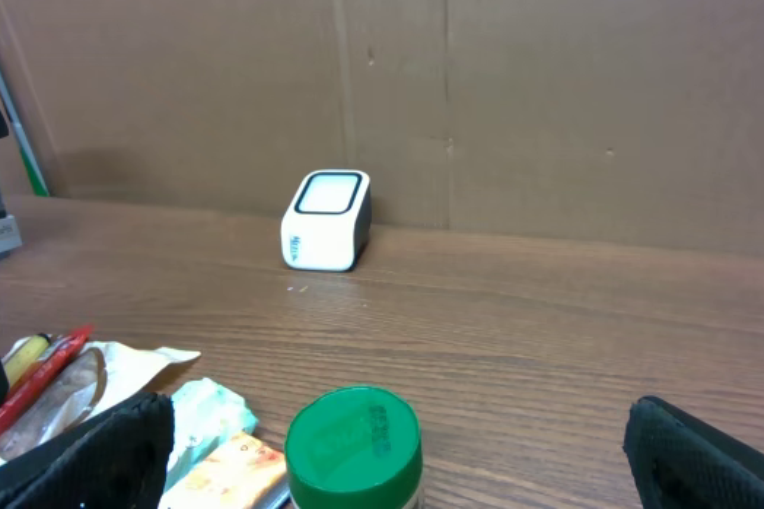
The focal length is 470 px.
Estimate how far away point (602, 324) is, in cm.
43.7
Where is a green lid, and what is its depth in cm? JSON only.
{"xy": [353, 451], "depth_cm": 22.0}
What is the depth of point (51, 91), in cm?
83.9
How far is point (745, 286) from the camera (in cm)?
48.2
